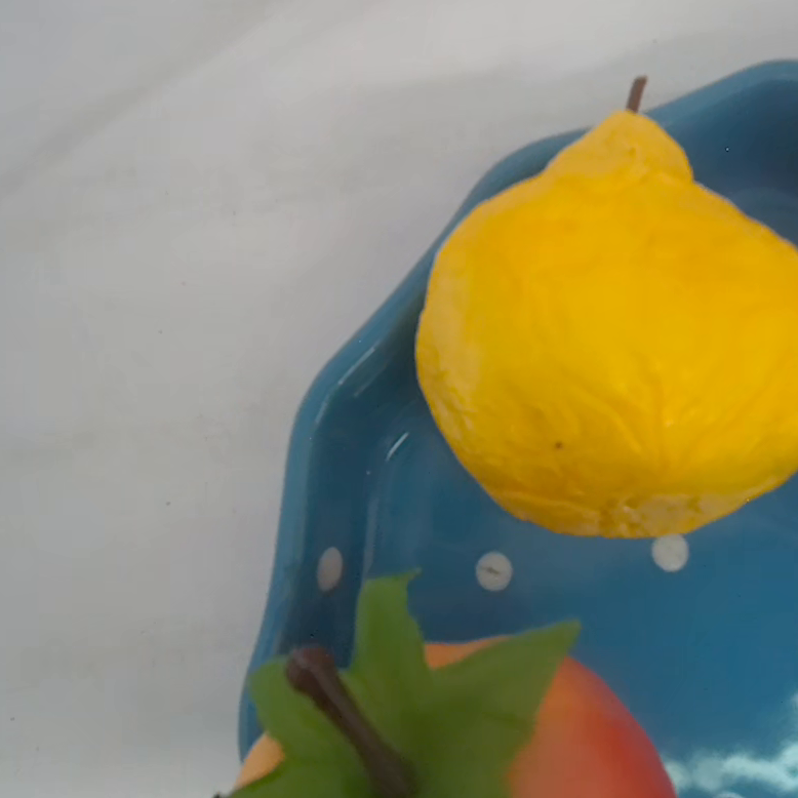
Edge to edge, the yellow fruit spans 4.6 cm.
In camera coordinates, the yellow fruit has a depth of 7.7 cm.
